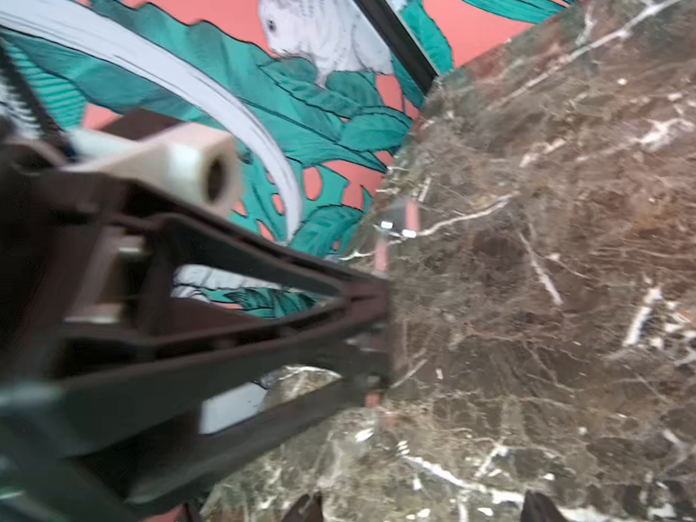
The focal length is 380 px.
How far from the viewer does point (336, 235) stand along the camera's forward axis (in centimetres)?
63.5

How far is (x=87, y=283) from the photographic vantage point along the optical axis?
9.5cm

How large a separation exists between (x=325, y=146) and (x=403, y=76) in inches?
8.22

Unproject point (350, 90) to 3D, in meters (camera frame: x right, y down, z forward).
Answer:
(0.012, -0.257, 0.649)

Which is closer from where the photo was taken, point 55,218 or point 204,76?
point 55,218

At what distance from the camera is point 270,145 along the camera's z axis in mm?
584

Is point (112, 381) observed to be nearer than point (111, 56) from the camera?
Yes

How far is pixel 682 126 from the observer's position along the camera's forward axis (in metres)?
0.237

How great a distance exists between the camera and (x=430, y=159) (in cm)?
51.6

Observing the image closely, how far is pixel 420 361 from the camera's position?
32.0cm

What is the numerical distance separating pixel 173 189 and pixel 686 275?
0.263 meters

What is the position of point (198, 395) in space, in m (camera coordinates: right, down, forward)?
(-0.033, 0.030, 0.093)

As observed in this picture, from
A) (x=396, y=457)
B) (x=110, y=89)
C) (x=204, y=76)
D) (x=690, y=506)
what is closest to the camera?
(x=690, y=506)

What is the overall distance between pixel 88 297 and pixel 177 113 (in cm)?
49.0

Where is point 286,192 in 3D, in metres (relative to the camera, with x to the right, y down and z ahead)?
(-0.083, -0.092, 0.596)

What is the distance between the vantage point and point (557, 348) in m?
0.223

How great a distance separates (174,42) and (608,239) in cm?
53.3

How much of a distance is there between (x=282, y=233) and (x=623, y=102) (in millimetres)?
451

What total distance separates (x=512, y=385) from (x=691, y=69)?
0.870 feet

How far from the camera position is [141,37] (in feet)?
1.685

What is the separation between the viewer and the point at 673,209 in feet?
0.689

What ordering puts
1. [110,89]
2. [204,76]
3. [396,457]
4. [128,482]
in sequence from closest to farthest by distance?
[128,482] → [396,457] → [110,89] → [204,76]

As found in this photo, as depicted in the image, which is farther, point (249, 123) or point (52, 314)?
point (249, 123)
